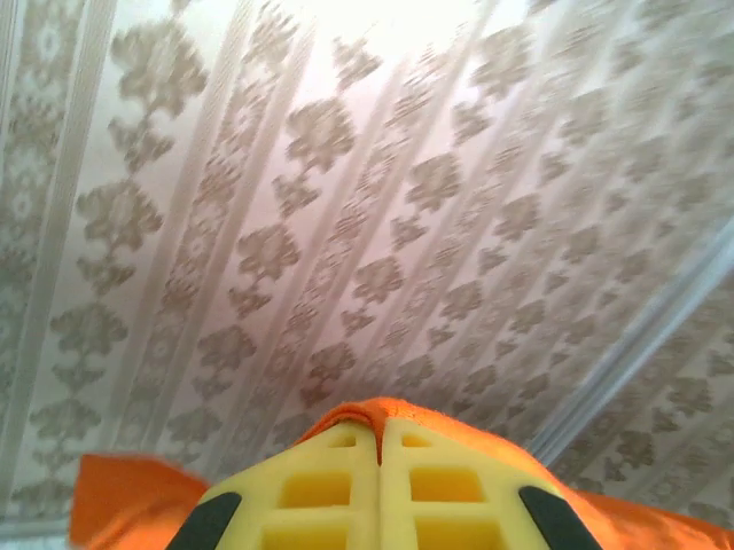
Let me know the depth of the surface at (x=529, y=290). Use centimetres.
Looks like 65.3 centimetres.
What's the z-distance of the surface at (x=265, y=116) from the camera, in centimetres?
It's about 38.9 centimetres away.
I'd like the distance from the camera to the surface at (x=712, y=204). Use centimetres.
69.3 centimetres or so.
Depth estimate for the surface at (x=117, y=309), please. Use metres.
It's 0.444 metres away.
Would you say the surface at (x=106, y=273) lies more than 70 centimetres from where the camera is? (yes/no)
No
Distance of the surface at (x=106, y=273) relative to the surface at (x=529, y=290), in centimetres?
~53.7 centimetres
